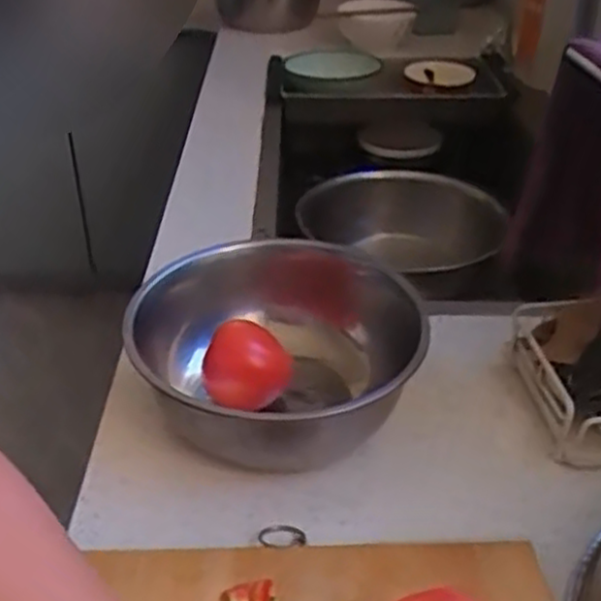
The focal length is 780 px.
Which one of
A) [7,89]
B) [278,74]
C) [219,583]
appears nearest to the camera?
[219,583]

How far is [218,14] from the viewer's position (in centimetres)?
143.9

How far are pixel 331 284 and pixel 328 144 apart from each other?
646 millimetres

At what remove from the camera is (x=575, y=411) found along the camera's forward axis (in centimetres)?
56.1

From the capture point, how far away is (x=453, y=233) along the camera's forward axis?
1.119 meters

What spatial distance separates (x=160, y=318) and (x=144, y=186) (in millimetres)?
1394

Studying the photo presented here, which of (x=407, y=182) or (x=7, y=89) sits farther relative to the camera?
(x=7, y=89)

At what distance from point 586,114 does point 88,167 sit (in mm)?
1650

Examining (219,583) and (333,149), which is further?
(333,149)

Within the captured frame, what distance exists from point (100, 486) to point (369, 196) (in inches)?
27.43

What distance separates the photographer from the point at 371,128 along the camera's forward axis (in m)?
1.202

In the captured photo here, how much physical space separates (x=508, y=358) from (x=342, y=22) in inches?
35.47

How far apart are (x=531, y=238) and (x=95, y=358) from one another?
1.613 m

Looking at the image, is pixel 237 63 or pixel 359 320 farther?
pixel 237 63

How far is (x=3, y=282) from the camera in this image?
2.076 metres

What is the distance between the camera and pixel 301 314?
0.653 metres

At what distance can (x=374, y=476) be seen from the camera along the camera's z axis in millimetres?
563

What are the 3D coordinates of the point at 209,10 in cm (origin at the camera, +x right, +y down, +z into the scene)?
(-17.4, -55.9, 148.1)

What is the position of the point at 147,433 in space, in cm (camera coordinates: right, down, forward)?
(-11.4, 10.0, 58.2)

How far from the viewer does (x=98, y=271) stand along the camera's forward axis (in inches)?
79.57

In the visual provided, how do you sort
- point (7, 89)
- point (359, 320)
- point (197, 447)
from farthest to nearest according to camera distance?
point (7, 89) > point (359, 320) > point (197, 447)

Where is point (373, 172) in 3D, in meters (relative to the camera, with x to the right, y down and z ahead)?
(0.110, -0.193, 1.169)

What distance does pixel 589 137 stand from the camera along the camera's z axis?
508 mm
